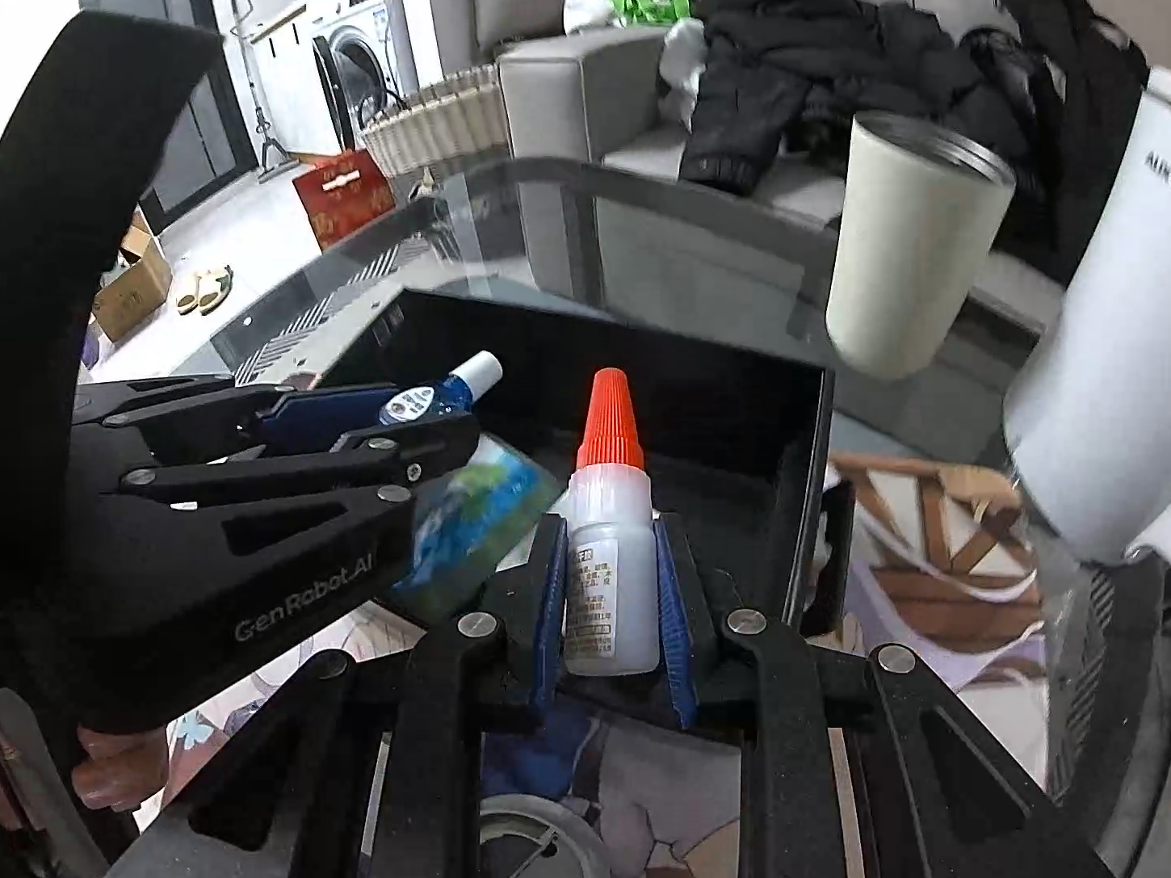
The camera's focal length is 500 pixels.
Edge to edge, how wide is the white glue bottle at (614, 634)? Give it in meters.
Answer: Approx. 0.020 m.
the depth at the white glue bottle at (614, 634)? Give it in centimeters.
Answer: Approx. 10.2 cm.
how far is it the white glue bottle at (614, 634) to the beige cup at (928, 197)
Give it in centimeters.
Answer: Approx. 19.5 cm.
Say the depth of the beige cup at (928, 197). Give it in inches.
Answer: Approx. 6.2 in.
